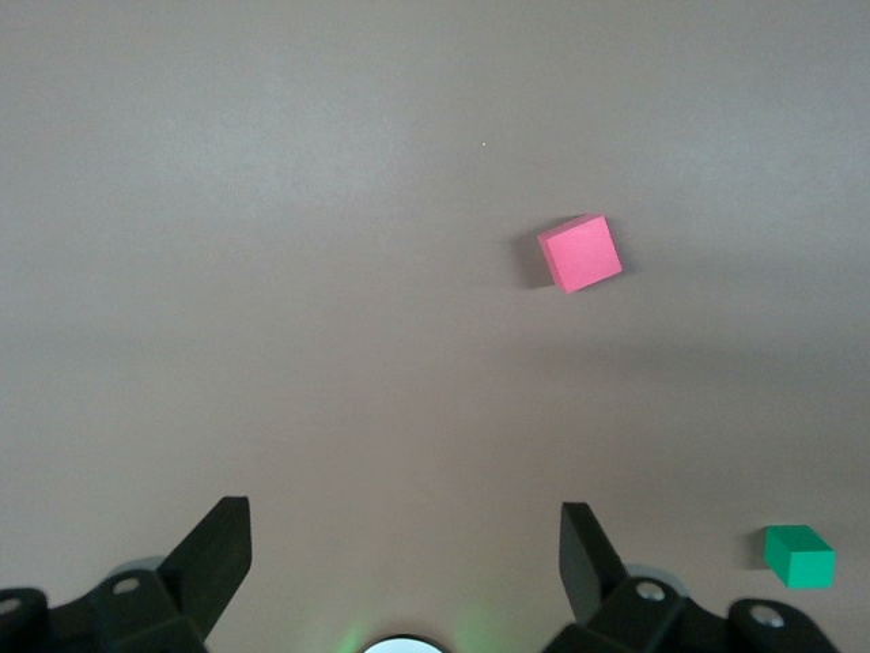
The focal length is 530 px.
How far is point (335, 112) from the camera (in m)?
0.549
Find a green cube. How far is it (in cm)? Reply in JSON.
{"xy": [798, 554], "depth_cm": 60.3}
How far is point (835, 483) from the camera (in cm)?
63.1
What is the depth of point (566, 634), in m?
0.085
